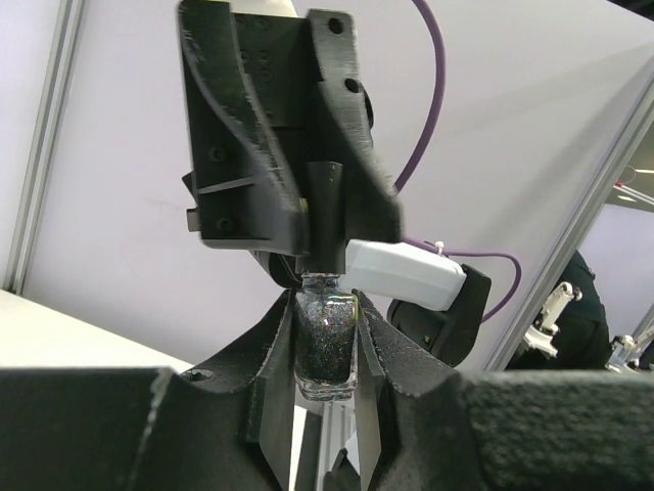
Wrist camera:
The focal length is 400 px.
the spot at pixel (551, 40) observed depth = 0.694 m
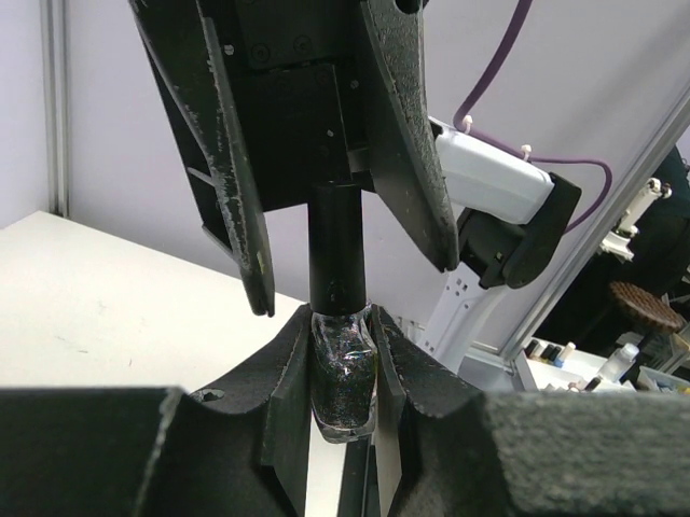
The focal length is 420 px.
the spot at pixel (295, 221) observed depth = 0.853 m
